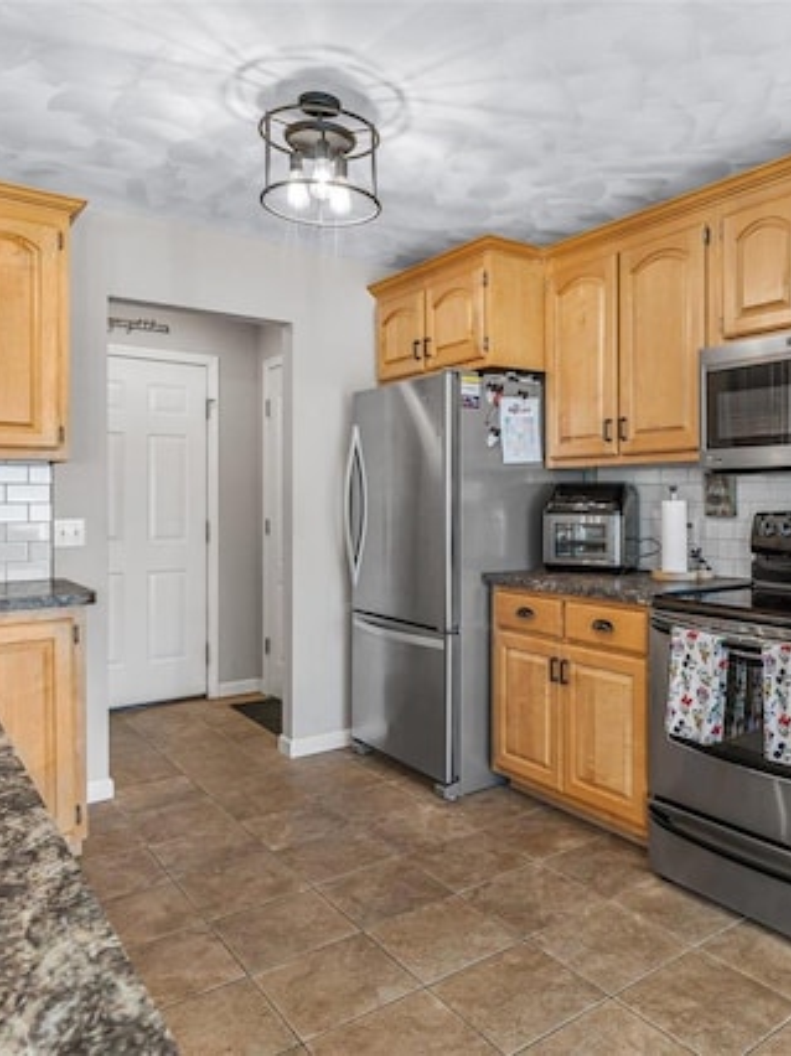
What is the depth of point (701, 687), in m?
2.566
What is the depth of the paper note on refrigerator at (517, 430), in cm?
363.3
